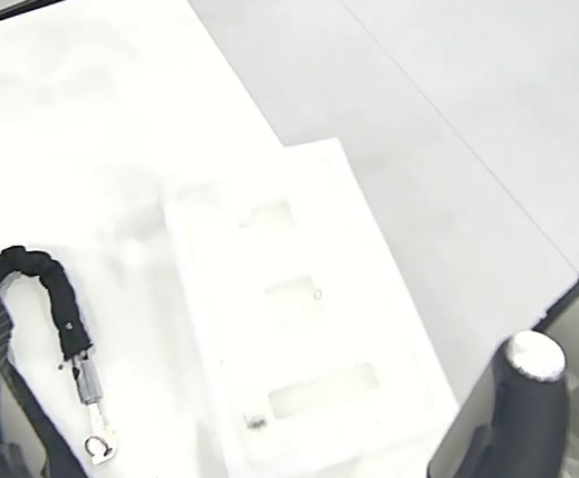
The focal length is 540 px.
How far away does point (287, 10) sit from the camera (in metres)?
1.535

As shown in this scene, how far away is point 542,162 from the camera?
135.9 centimetres

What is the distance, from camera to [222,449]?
0.477 meters

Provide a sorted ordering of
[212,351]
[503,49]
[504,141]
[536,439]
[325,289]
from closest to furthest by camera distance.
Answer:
[536,439] < [212,351] < [325,289] < [504,141] < [503,49]

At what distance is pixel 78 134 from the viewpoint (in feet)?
1.955

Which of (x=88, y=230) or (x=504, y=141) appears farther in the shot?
(x=504, y=141)

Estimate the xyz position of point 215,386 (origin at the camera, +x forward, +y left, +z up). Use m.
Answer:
(0.460, 0.067, -0.124)

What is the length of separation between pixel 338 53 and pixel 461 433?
150.4cm

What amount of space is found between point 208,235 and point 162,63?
0.266 meters

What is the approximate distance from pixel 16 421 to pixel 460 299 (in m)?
1.176

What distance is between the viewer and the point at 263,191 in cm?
55.2

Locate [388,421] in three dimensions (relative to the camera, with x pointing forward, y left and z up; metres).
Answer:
(0.467, -0.080, -0.154)

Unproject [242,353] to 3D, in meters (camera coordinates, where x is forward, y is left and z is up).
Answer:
(0.479, 0.046, -0.100)

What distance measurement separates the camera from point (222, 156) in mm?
599

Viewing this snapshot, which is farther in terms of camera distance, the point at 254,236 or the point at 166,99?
the point at 166,99

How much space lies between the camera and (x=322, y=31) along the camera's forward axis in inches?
59.37

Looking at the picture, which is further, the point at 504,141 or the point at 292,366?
the point at 504,141

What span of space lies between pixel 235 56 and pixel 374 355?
1.159 meters

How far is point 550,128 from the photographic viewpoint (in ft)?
4.635

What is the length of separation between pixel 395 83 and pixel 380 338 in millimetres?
1092

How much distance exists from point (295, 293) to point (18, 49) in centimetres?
47.6

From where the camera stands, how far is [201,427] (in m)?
0.482

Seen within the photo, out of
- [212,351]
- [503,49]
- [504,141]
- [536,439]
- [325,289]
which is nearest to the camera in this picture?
[536,439]
